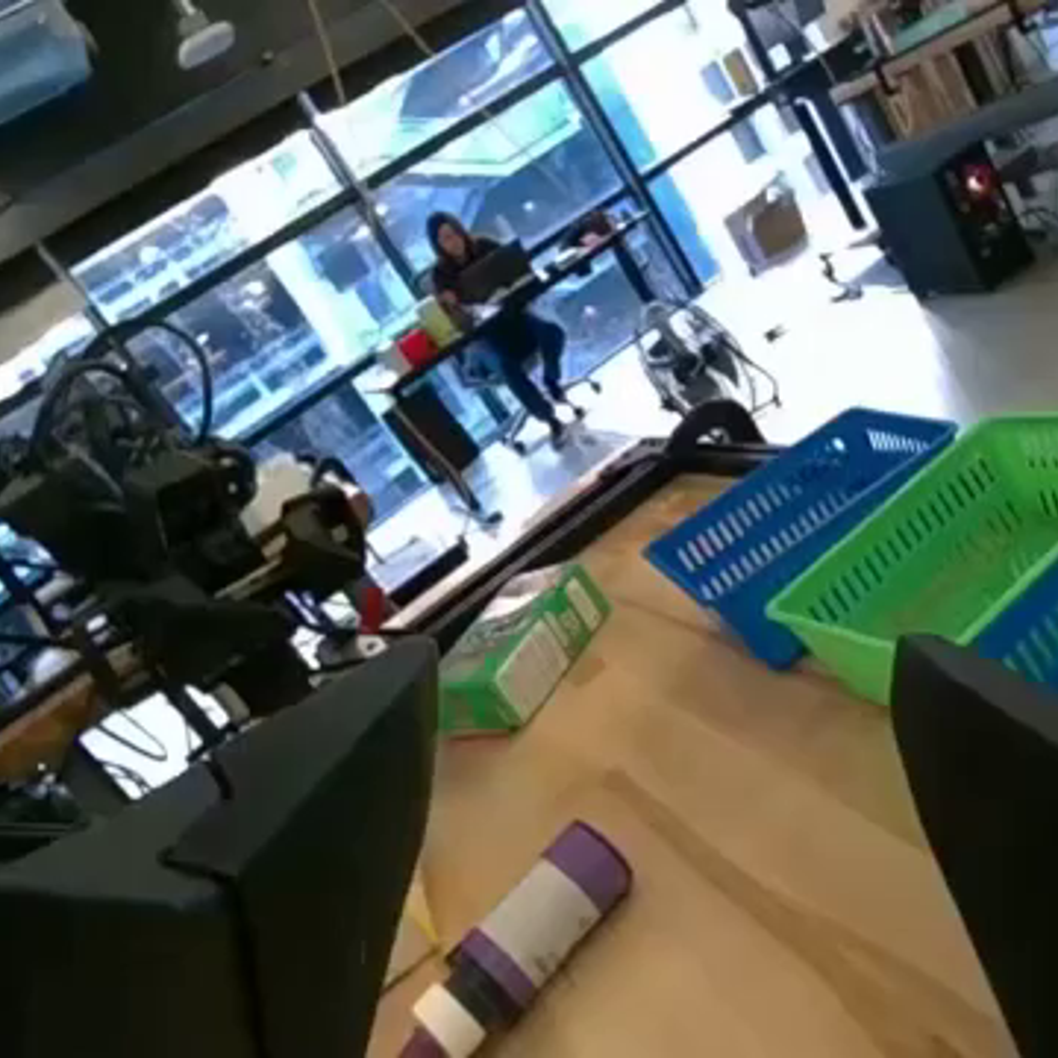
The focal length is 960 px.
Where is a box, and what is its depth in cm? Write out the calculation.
Location: (515, 656)
Edges: (449, 735), (583, 571)
Size in pixels = √((583 − 449)² + (735 − 571)²) = 212 px
Physical size ≈ 13.6 cm
Distance = focal length × physical size ÷ size in pixels = 960 × 13.6 ÷ 212 = 61.6 cm
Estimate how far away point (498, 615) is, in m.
0.638
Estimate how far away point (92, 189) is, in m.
3.699
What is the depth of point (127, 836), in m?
0.064
